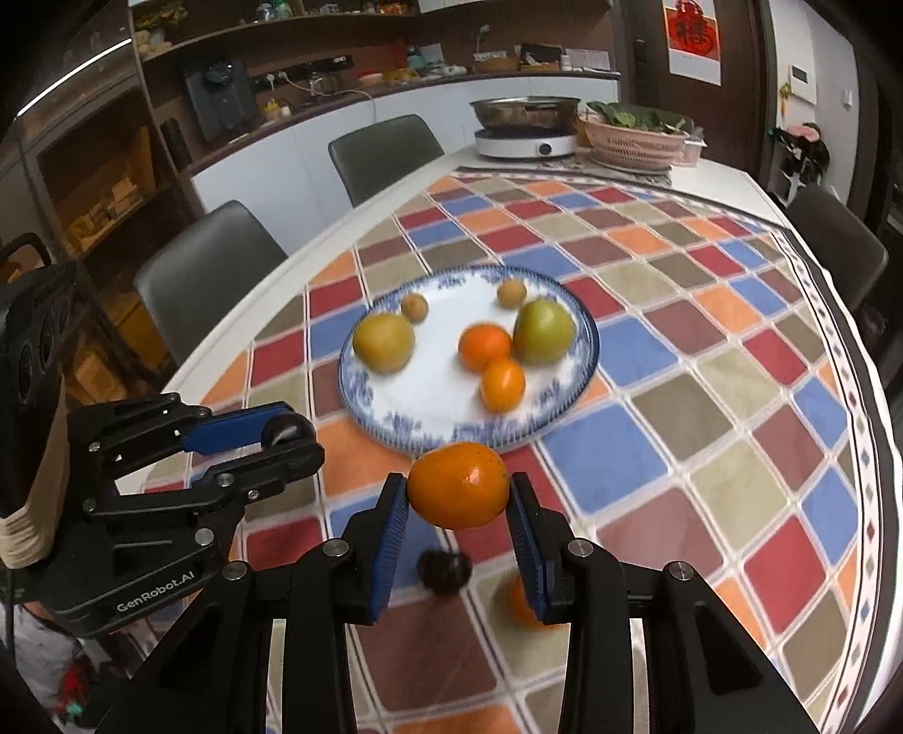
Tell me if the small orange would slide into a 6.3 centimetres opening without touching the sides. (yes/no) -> Yes.
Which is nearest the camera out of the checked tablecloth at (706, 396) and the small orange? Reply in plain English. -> Looking at the checked tablecloth and the small orange, what sits nearer the lens is the small orange.
